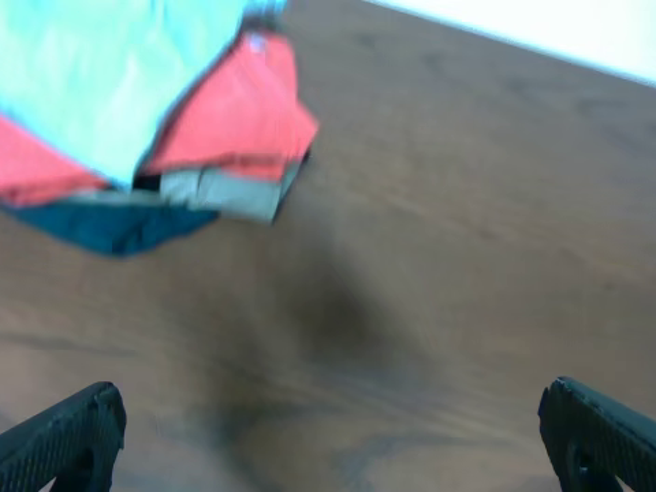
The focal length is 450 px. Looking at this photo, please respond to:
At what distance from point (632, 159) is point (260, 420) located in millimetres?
502

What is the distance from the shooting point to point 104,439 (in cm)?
8.8

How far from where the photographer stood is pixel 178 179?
327mm

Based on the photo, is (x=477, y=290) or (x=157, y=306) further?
(x=477, y=290)

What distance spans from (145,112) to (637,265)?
45.1 cm

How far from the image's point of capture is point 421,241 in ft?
1.30

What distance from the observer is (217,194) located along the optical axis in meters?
0.34

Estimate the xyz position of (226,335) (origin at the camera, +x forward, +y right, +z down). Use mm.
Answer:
(324, -74, 65)

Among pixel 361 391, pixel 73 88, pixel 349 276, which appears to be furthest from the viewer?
pixel 349 276

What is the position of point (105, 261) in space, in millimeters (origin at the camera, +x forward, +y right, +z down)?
(338, -169, 12)

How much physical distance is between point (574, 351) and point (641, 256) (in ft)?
0.48

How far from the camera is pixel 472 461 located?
1.000ft

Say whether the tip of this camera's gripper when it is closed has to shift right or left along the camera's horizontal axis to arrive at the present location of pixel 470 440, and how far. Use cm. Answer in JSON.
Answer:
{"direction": "right", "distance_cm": 10.1}

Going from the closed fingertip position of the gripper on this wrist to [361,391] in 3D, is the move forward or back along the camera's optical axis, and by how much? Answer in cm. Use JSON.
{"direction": "forward", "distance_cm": 22.3}

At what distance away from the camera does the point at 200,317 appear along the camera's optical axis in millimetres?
328

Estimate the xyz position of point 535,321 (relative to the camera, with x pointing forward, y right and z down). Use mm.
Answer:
(372, 175, 64)

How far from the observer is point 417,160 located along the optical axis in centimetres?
44.9

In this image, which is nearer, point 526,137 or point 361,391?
point 361,391

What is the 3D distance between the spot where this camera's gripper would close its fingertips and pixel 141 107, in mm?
236

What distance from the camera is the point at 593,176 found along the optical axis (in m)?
0.48

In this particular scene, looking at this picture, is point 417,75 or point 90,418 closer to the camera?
point 90,418

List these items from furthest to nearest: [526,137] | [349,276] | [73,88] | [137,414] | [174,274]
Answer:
[526,137], [349,276], [174,274], [137,414], [73,88]

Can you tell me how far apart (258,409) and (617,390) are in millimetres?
284

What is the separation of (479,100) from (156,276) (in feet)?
1.33

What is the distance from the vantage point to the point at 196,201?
339mm

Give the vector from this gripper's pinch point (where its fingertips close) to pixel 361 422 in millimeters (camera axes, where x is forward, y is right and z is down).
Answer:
(212, 23, 89)

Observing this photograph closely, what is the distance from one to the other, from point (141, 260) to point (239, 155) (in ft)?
0.38
